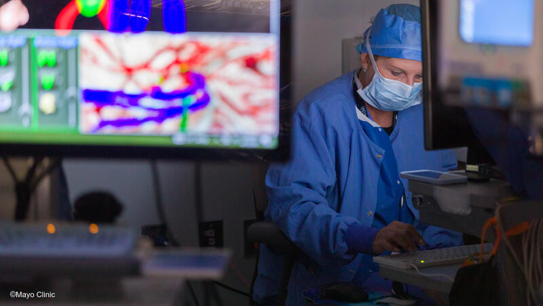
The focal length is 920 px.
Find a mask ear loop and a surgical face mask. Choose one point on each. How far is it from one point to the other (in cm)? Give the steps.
Mask ear loop: at (371, 53), depth ≈ 293.0 cm
Surgical face mask: at (388, 90), depth ≈ 287.5 cm
Difference in the image plane ≈ 13.1 cm
Depth difference = 293.0 − 287.5 = 5.5 cm
Total distance = √(difference in the image plane² + depth difference²) = √(13.1² + 5.5²) = 14.2 cm
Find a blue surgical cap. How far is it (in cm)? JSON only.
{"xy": [395, 32], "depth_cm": 286.0}
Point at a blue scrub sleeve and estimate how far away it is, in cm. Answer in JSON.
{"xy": [309, 196], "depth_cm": 274.0}
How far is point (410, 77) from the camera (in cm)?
287.5
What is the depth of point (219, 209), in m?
3.46
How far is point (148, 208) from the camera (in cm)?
322.8
